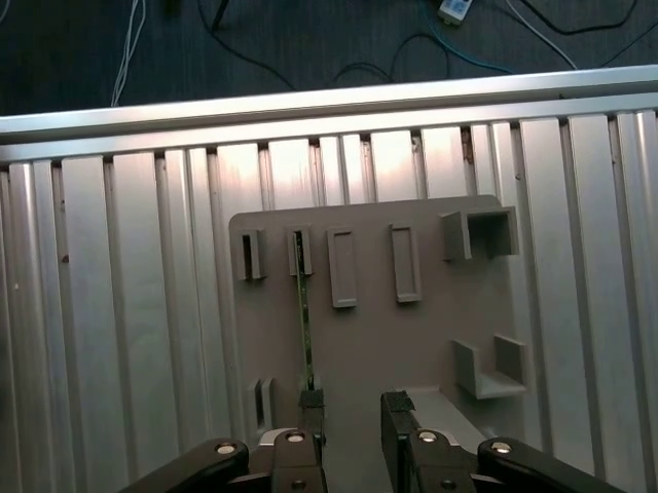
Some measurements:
**Question:** Checking: how far is the spot at pixel (60,68) from my camera right now in mm? Leave out the unit.
**Answer:** 1164

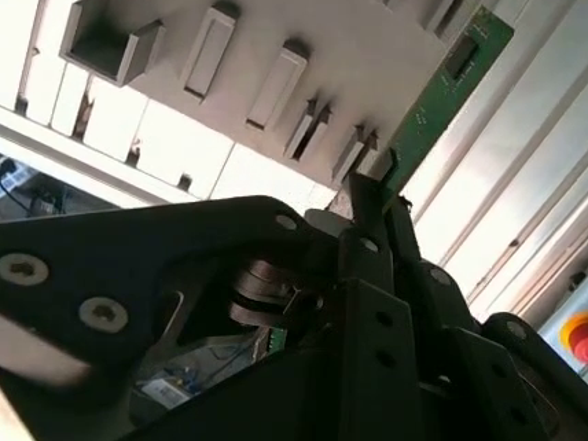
**Question:** Checking: how far is the spot at pixel (504,356) from my camera right now in mm? Leave out the unit.
**Answer:** 98

